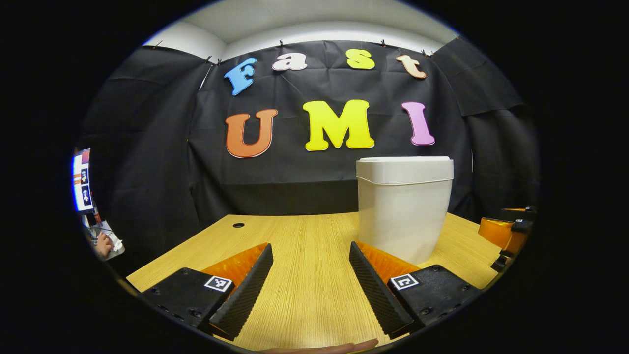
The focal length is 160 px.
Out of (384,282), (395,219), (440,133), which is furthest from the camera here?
(440,133)

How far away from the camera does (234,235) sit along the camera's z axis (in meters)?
0.481

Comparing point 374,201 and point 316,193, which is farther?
point 316,193

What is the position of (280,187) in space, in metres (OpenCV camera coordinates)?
(-0.149, 0.034, 0.709)

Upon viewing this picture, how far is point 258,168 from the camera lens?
71.7 centimetres

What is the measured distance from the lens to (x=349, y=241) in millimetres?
441

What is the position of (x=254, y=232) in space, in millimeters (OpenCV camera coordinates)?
(-212, 213, 519)

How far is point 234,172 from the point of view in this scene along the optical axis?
2.364ft

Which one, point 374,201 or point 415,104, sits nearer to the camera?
point 374,201

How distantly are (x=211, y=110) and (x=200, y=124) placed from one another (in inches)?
4.18

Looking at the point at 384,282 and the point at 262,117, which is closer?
the point at 384,282

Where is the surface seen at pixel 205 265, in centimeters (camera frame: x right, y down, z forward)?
(-28.1, 25.2, 28.1)

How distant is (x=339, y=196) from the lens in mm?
699

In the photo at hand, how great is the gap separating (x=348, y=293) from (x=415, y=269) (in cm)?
22.7

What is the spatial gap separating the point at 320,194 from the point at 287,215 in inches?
7.62

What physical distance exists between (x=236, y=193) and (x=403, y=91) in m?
1.125

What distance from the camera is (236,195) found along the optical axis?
2.383ft

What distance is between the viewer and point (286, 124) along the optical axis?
0.706 metres

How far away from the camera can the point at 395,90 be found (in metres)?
0.665

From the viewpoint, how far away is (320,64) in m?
0.669

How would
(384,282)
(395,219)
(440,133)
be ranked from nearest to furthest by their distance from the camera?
(384,282) → (395,219) → (440,133)

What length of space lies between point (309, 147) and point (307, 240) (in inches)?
18.09

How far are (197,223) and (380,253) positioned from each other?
94.4 cm
